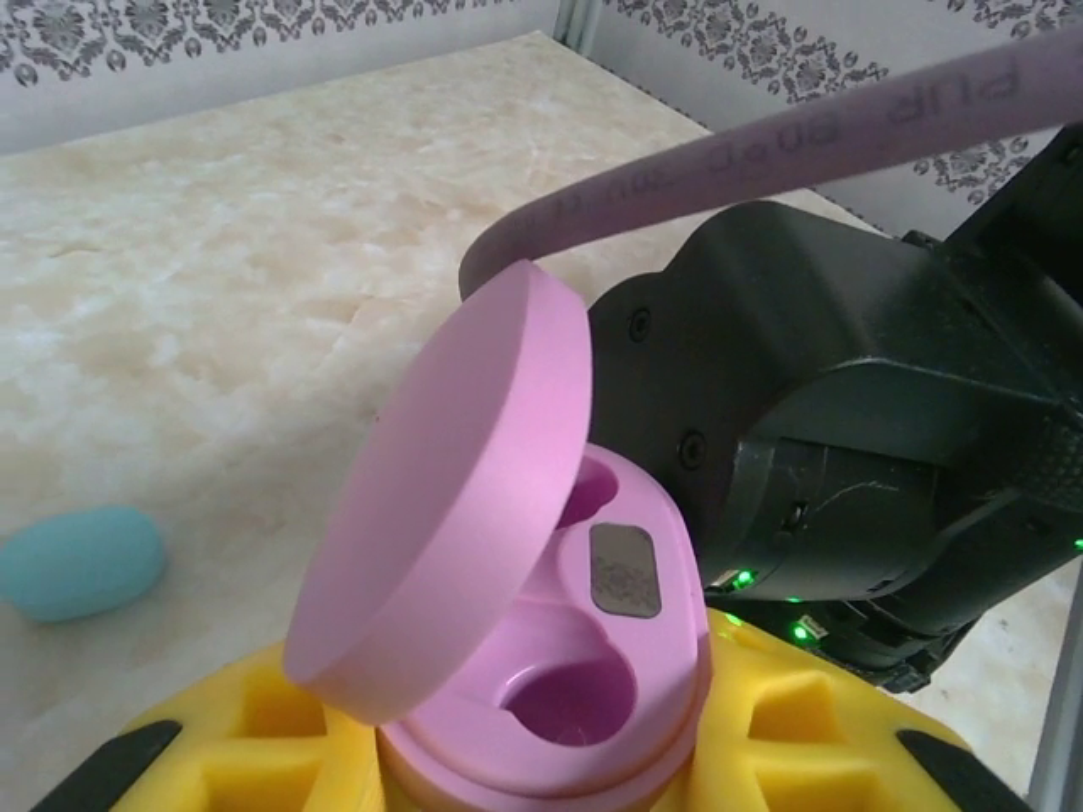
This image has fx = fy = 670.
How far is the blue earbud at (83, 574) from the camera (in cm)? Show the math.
Real size: about 4.5 cm
Edges: (69, 513), (93, 615)
Apparent size = sqrt((93 - 69)^2 + (615 - 513)^2) = 105 px
Depth = focal length * real size / apparent size = 670 * 4.5 / 105 = 28.7 cm
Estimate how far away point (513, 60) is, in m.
0.73
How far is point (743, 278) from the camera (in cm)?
9.8
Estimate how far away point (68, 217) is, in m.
0.43
